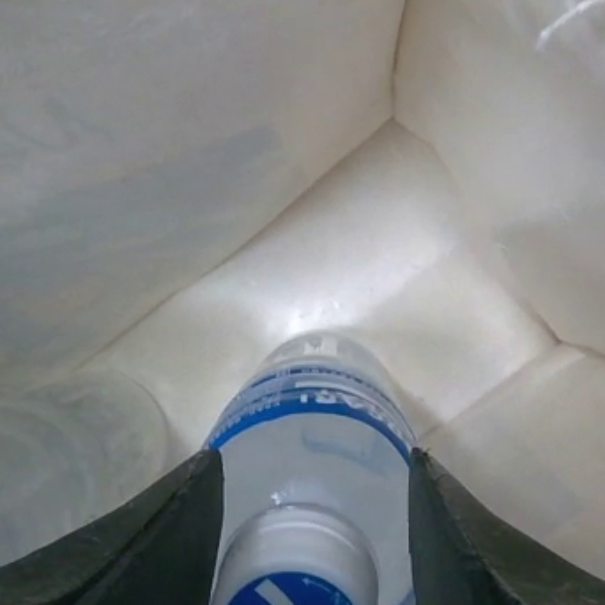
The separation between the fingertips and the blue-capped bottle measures 9 mm.
